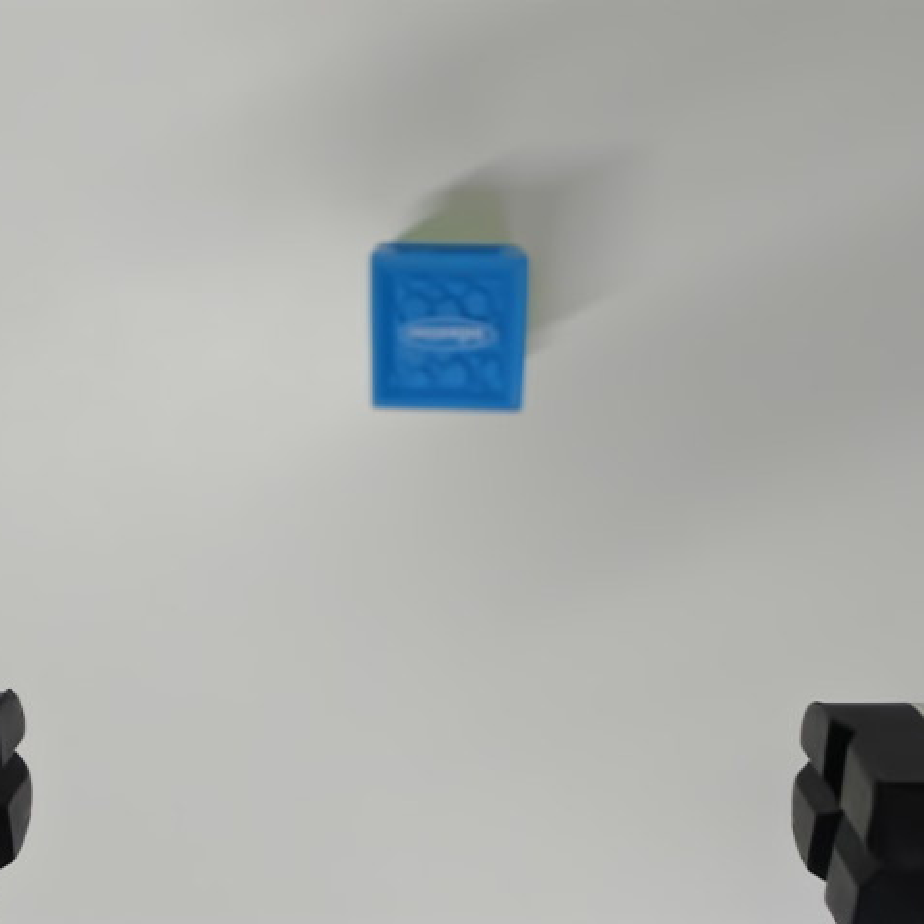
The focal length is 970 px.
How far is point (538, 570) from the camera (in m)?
0.472
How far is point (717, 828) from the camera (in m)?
0.515
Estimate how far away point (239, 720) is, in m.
0.500
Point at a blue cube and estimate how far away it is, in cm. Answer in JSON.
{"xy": [449, 303], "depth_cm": 33.2}
